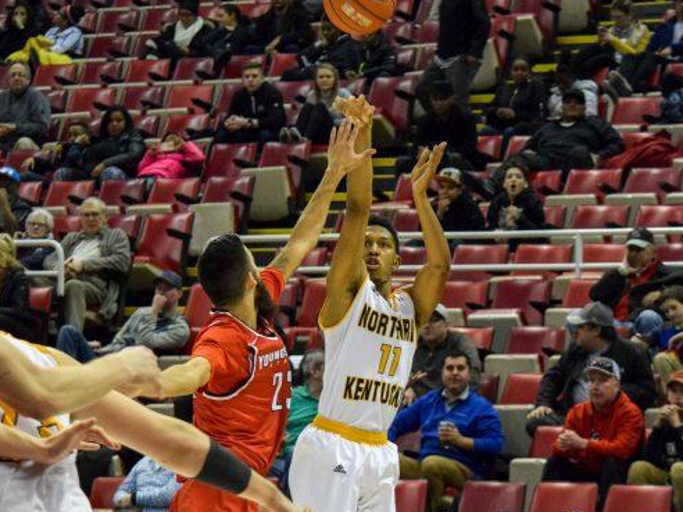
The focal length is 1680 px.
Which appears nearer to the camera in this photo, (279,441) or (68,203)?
(279,441)

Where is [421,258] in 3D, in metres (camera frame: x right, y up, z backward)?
(0.71, -0.02, -14.84)

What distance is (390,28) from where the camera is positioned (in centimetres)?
2011

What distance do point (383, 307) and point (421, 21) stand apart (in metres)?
13.0

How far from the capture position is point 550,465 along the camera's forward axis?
1121cm

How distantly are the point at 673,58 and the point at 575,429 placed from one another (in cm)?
793

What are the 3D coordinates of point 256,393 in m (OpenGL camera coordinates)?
(-0.36, -0.58, -7.05)

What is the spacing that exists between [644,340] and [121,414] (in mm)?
8344

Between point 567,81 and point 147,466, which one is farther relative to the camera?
point 567,81

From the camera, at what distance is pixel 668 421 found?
10961mm

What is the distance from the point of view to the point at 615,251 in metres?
14.6

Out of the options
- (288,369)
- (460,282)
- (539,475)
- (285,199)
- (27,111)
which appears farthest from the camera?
(27,111)

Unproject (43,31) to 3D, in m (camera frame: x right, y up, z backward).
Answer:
(-4.11, 3.11, -23.54)

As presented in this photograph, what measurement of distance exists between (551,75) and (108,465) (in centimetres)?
799

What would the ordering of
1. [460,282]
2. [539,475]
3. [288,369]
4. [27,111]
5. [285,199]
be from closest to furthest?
[288,369]
[539,475]
[460,282]
[285,199]
[27,111]

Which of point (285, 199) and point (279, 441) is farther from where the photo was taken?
point (285, 199)

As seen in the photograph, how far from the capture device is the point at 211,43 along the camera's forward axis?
70.0 ft

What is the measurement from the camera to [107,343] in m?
15.2

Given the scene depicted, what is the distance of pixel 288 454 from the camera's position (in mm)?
11860

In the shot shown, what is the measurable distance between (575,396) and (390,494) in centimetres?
457

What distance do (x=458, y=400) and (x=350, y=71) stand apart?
8329 millimetres

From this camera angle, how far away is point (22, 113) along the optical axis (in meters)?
20.4

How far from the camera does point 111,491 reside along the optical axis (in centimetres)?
1220
